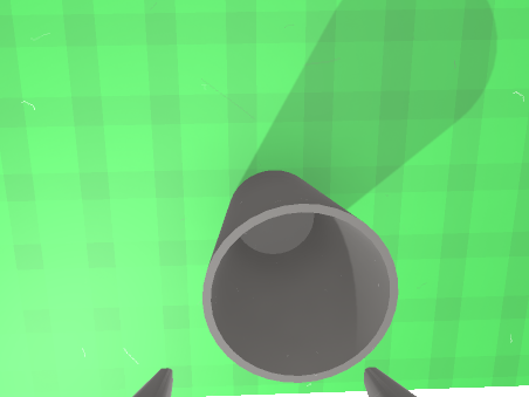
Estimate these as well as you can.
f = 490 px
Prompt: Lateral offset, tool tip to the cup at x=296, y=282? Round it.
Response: Right by 2 centimetres

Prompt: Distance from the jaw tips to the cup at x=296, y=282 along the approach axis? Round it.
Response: 11 centimetres

